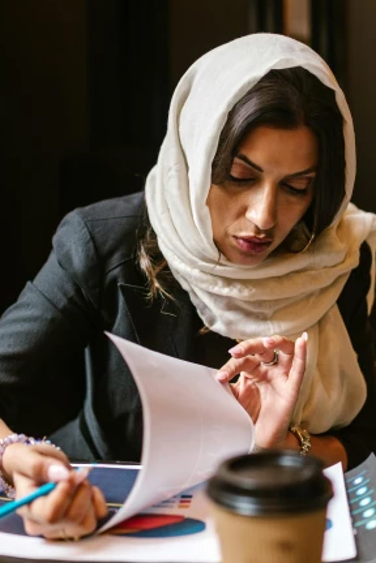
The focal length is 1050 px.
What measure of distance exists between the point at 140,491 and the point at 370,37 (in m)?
1.49

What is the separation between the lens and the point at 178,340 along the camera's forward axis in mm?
1410

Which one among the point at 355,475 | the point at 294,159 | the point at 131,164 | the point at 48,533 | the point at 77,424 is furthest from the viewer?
the point at 131,164

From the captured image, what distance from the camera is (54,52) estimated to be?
2163 millimetres

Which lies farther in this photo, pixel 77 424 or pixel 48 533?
pixel 77 424

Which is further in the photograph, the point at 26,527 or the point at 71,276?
the point at 71,276

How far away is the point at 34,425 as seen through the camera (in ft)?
5.30

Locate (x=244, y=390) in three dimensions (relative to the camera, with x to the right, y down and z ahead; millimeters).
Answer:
(62, 118, 1146)

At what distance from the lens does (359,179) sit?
2150mm

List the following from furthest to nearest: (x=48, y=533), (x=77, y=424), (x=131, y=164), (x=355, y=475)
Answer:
(x=131, y=164), (x=77, y=424), (x=355, y=475), (x=48, y=533)

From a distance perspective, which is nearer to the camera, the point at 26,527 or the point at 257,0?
the point at 26,527

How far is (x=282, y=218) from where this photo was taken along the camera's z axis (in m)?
1.32

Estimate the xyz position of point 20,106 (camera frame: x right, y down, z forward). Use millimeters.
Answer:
(-345, -361, 2163)

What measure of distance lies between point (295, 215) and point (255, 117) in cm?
15

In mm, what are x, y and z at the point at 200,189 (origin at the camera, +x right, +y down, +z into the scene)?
(15, -114, 1298)

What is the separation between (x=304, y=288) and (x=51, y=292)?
34 cm

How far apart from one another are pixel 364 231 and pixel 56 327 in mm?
465

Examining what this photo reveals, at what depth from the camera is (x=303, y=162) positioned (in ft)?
4.20

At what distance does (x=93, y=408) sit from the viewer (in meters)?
1.46

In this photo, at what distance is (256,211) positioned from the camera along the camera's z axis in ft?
4.19

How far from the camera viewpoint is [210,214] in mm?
1334

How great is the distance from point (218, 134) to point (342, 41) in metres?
0.94
